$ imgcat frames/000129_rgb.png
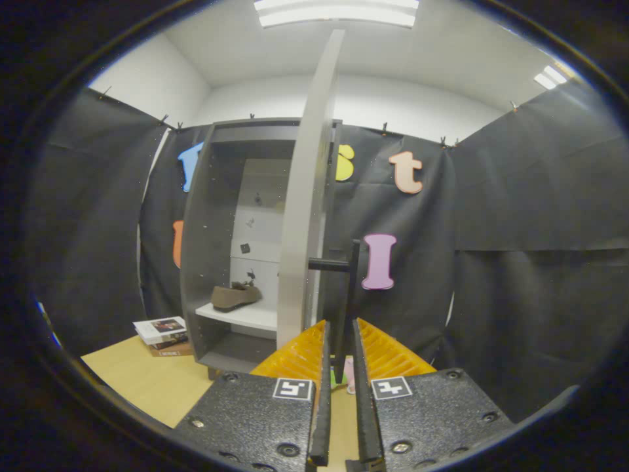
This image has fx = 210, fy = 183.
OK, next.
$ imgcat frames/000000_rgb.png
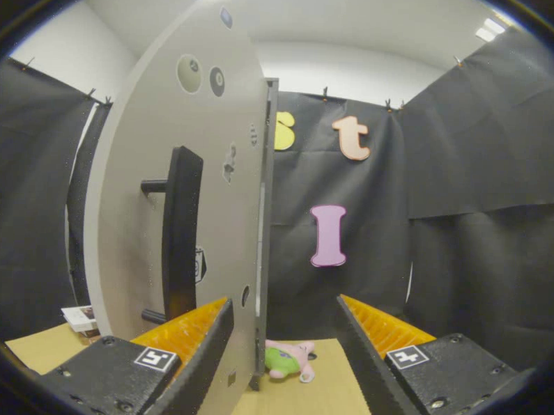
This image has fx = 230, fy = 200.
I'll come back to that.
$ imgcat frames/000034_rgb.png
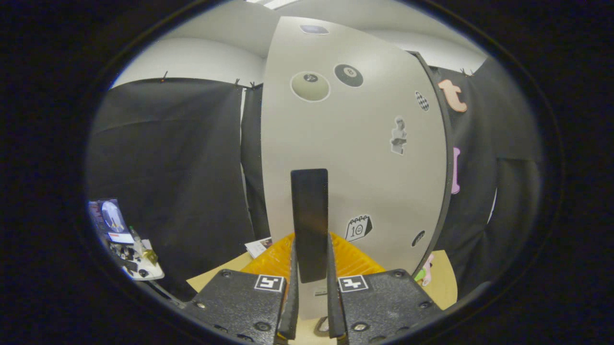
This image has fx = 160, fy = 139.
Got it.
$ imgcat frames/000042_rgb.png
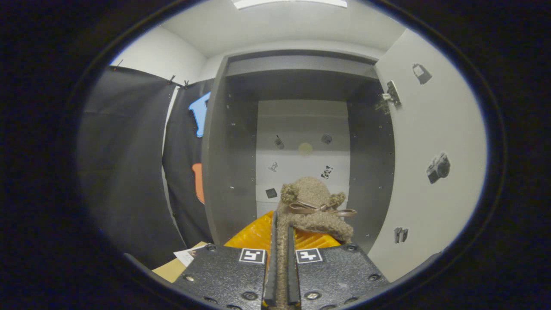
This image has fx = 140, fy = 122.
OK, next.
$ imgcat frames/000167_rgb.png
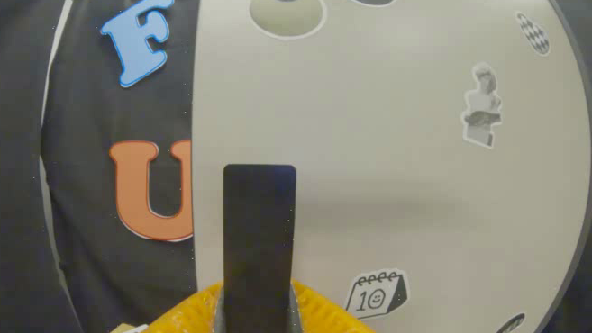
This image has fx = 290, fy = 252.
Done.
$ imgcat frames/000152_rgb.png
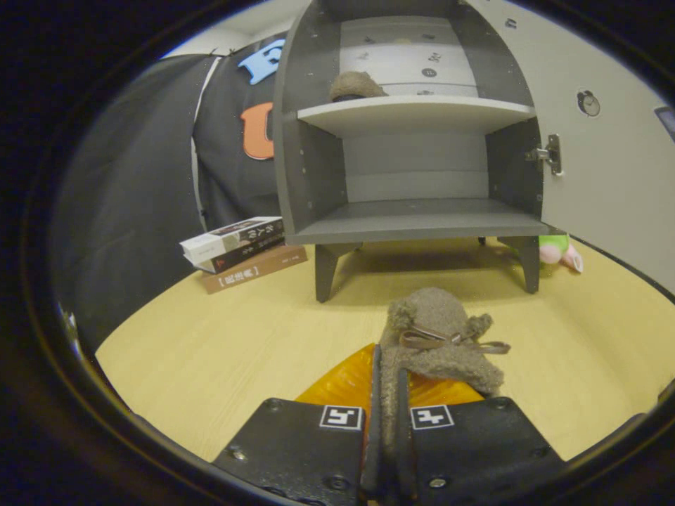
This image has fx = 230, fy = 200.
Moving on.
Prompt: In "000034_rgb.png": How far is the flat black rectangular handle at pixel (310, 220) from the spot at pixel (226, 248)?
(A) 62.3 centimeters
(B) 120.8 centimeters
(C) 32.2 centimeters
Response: (B)

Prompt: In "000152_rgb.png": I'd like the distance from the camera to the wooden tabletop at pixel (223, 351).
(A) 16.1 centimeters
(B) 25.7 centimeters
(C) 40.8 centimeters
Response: (B)

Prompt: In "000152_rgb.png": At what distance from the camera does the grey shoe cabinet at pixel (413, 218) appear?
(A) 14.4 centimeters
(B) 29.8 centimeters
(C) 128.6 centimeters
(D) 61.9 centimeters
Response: (B)

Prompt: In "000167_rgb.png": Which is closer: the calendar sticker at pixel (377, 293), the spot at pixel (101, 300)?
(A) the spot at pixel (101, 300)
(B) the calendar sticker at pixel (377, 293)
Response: (B)

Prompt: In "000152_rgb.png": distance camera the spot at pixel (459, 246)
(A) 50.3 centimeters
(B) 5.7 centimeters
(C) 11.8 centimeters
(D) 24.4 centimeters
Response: (A)

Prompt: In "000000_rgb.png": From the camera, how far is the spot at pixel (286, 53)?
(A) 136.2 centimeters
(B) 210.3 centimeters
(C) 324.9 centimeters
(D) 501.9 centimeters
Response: (A)

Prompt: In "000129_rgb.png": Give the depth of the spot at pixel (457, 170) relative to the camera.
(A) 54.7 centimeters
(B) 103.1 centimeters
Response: (B)

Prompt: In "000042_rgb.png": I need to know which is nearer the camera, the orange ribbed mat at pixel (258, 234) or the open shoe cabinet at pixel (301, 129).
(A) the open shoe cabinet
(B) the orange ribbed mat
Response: (B)

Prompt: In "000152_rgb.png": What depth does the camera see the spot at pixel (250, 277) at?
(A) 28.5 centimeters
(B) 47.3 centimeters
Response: (B)

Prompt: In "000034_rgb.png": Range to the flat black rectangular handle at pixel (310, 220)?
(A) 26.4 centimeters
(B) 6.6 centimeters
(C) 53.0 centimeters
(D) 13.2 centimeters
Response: (D)

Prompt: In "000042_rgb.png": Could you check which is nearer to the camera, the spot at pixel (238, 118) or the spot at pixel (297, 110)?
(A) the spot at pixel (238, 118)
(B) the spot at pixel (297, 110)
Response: (A)

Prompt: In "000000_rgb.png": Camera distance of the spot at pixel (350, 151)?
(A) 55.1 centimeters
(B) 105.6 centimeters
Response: (B)

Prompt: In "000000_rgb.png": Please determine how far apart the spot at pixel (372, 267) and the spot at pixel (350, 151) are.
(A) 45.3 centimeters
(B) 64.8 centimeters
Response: (B)

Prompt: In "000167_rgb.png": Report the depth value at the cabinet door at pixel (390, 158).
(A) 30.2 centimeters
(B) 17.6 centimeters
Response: (B)

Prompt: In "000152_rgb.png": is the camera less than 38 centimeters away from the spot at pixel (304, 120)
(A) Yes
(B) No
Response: (A)

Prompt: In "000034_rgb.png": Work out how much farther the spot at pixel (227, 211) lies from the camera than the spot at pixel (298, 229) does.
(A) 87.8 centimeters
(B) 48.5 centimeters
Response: (A)

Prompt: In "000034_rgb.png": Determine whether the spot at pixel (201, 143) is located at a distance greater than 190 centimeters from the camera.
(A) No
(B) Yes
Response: (A)

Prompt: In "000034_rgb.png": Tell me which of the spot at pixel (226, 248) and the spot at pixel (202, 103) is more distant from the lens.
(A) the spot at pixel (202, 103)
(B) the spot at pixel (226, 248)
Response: (B)

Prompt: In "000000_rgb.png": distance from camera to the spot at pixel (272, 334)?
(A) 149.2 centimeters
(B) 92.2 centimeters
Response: (B)

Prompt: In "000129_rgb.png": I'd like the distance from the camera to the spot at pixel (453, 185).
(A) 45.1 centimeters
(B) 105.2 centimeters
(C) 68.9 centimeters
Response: (B)

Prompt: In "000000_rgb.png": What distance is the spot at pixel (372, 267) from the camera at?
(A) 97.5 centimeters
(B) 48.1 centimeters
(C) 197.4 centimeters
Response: (A)

